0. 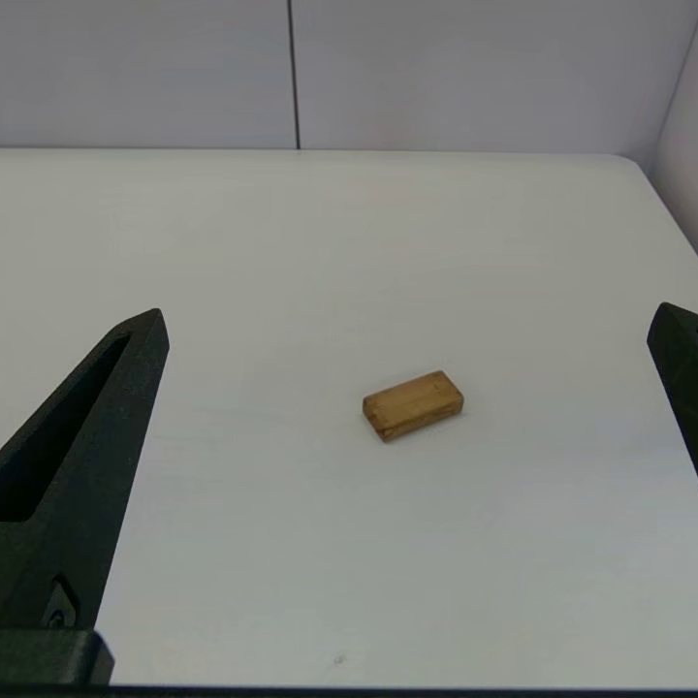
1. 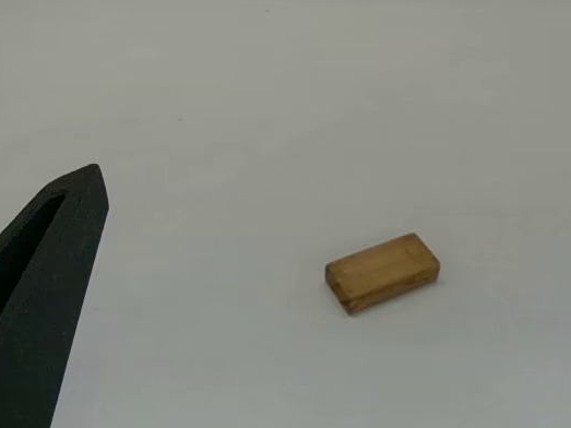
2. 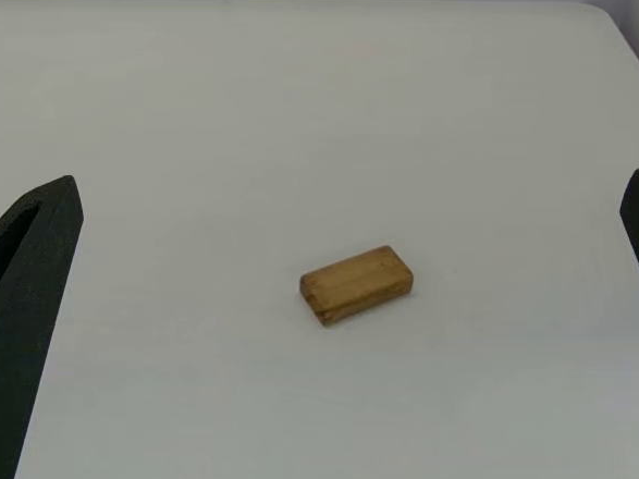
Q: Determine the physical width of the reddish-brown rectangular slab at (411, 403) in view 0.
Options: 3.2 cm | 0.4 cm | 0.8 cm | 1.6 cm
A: 3.2 cm
